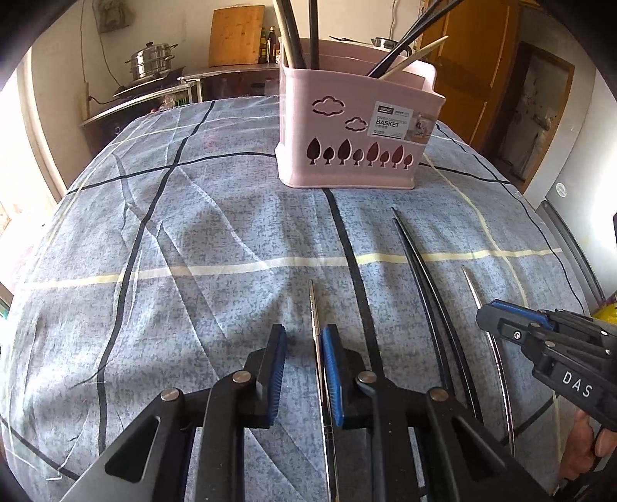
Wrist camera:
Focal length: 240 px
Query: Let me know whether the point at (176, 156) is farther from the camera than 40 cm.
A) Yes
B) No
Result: B
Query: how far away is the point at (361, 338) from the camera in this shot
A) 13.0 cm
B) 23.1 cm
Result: A
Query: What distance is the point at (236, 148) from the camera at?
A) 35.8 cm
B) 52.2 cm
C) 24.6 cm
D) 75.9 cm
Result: C
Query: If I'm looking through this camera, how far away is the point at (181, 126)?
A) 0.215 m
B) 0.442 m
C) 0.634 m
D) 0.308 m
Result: D
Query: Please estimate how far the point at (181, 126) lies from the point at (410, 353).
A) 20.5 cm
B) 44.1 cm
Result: B
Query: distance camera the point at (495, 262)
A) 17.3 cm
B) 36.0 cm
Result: A
